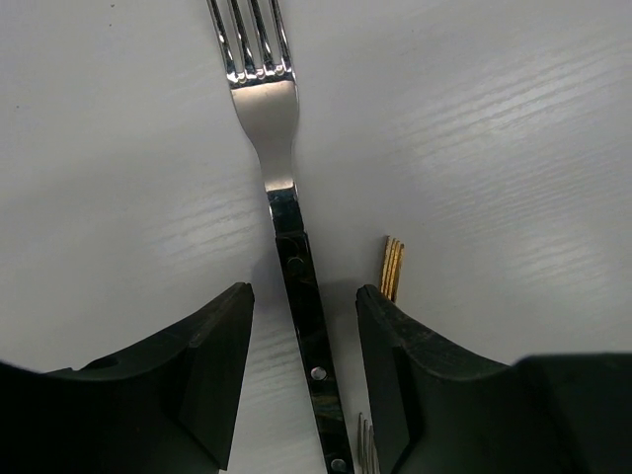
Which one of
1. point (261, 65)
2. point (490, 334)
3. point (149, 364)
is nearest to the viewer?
point (149, 364)

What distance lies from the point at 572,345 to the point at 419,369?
0.130 m

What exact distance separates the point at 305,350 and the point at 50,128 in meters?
0.126

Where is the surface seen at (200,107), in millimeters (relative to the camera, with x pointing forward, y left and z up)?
(138, 42, 49)

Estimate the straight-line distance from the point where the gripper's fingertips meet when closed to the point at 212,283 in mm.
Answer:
36

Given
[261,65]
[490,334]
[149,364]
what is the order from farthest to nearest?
[490,334]
[261,65]
[149,364]

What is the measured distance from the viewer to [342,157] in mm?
141

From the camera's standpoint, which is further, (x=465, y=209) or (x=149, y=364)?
(x=465, y=209)

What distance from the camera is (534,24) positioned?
0.423 ft

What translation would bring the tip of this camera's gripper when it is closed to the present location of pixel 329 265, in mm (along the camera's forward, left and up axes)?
(1, -10, 7)

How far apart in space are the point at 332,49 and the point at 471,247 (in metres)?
0.088

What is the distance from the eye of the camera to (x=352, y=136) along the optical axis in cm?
13.9

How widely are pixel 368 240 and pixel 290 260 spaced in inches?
1.21

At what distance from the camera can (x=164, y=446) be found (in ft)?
0.224

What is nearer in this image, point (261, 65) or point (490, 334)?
point (261, 65)

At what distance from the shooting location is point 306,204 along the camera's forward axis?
5.71 inches

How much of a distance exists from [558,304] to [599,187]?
0.047 meters

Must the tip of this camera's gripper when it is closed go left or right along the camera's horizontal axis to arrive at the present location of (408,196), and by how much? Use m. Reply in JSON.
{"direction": "right", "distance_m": 0.039}

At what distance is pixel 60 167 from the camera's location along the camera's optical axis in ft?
0.473

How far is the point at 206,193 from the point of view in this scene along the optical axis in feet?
0.475

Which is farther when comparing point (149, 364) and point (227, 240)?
point (227, 240)

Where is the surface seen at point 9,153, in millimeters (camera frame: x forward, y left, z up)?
(143, 116, 33)

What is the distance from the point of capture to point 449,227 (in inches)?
5.73

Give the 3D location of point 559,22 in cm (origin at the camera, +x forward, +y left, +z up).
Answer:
(12.9, -8.1, 7.4)

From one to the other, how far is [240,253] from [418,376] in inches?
4.02

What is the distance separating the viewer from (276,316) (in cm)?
15.5

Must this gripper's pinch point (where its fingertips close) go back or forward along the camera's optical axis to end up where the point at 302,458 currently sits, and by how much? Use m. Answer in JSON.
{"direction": "forward", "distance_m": 0.022}
